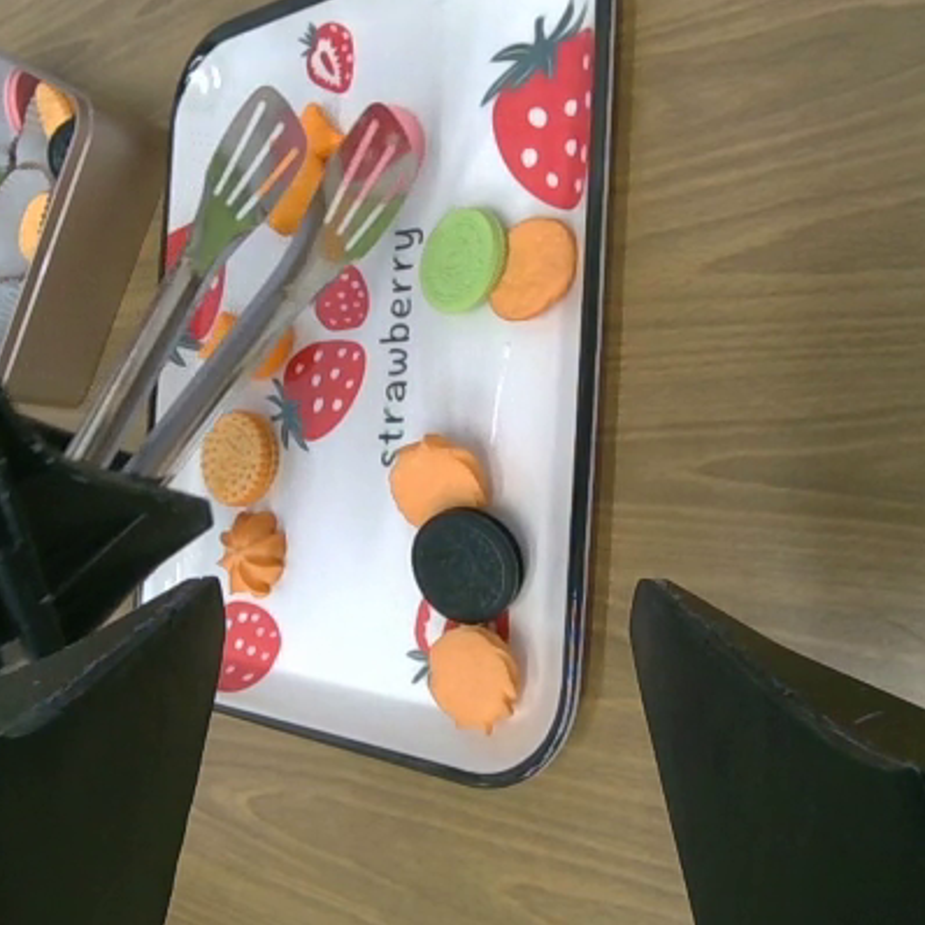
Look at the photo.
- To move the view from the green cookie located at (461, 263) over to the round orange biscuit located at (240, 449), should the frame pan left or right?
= left
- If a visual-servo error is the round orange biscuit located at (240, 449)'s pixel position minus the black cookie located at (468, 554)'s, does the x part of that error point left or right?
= left
